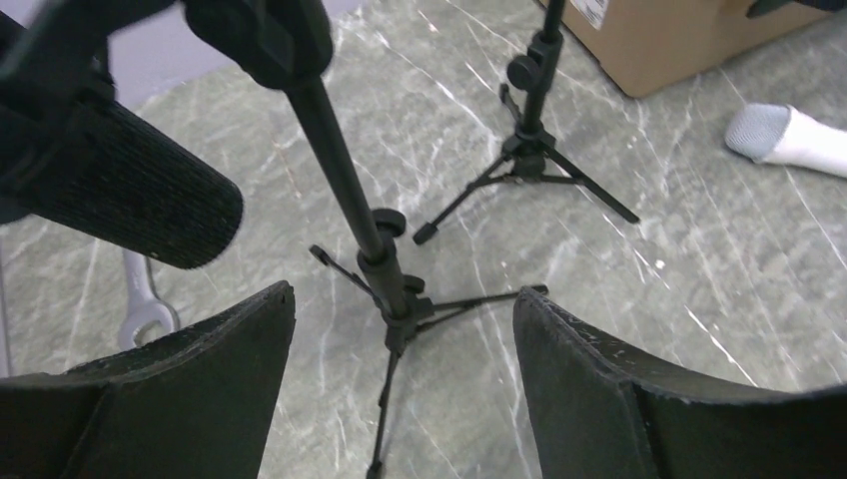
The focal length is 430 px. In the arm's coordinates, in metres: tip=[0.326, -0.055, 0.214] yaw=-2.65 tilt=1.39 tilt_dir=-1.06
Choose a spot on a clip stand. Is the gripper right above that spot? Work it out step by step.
Clip stand: pixel (530, 145)
Going straight down, the gripper lands at: (440, 391)
Offset right in the image ≈ 0.077 m
Offset up in the image ≈ 0.170 m
Image right, in the arm's axes = (cos(yaw), sin(yaw)) = (cos(-2.65), sin(-2.65)) = (-0.882, -0.472)
Image up, in the arm's axes = (-sin(yaw), cos(yaw)) = (0.472, -0.882)
Move = offset right × image right + offset up × image up = 0.077 × (-0.882, -0.472) + 0.170 × (0.472, -0.882) = (0.012, -0.186) m
Target = tip + move = (0.326, -0.055) + (0.012, -0.186) = (0.338, -0.241) m
Distance to move = √(0.012² + (-0.186)²) = 0.186 m
Lined up (within 0.02 m)? 0.186 ≥ 0.02, so no
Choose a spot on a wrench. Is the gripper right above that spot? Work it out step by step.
Wrench: pixel (148, 309)
Going straight down, the gripper lands at: (440, 391)
Offset right in the image ≈ -0.249 m
Offset up in the image ≈ 0.066 m
Image right, in the arm's axes = (cos(yaw), sin(yaw)) = (cos(-2.65), sin(-2.65)) = (-0.882, -0.472)
Image up, in the arm's axes = (-sin(yaw), cos(yaw)) = (0.472, -0.882)
Move = offset right × image right + offset up × image up = -0.249 × (-0.882, -0.472) + 0.066 × (0.472, -0.882) = (0.251, 0.059) m
Target = tip + move = (0.326, -0.055) + (0.251, 0.059) = (0.577, 0.004) m
Distance to move = √(0.251² + 0.059²) = 0.258 m
Lined up (within 0.02 m)? 0.258 ≥ 0.02, so no
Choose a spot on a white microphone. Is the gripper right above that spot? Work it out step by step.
White microphone: pixel (774, 134)
Going straight down, the gripper lands at: (440, 391)
Offset right in the image ≈ 0.283 m
Offset up in the image ≈ 0.194 m
Image right, in the arm's axes = (cos(yaw), sin(yaw)) = (cos(-2.65), sin(-2.65)) = (-0.882, -0.472)
Image up, in the arm's axes = (-sin(yaw), cos(yaw)) = (0.472, -0.882)
Move = offset right × image right + offset up × image up = 0.283 × (-0.882, -0.472) + 0.194 × (0.472, -0.882) = (-0.158, -0.305) m
Target = tip + move = (0.326, -0.055) + (-0.158, -0.305) = (0.168, -0.360) m
Distance to move = √((-0.158)² + (-0.305)²) = 0.343 m
Lined up (within 0.02 m)? 0.343 ≥ 0.02, so no
